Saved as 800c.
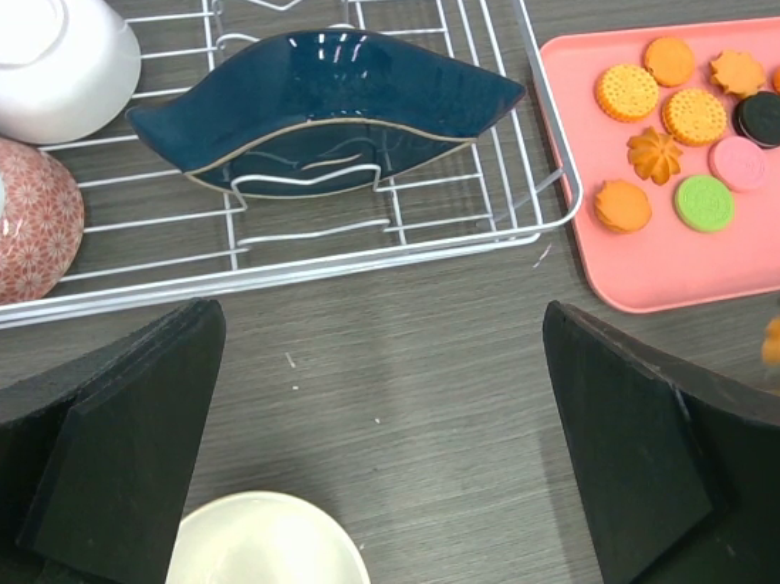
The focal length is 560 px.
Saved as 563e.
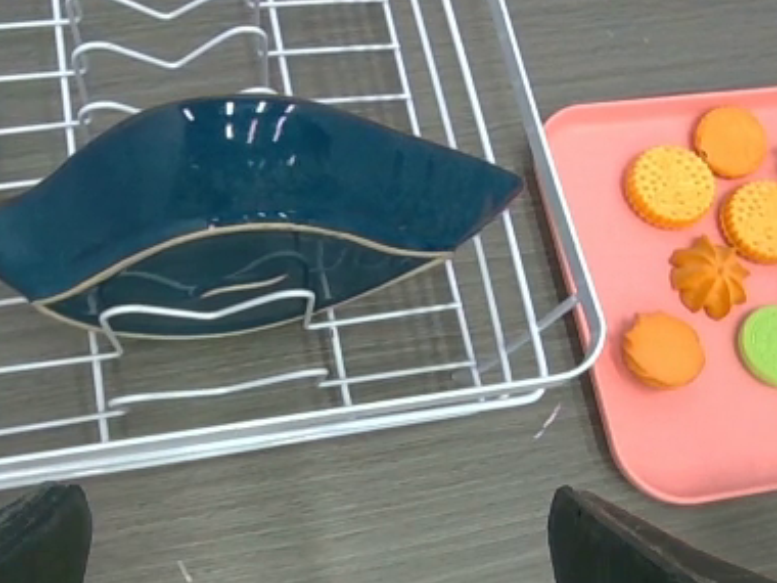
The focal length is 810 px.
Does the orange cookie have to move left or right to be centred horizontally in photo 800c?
left
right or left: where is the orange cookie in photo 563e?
right
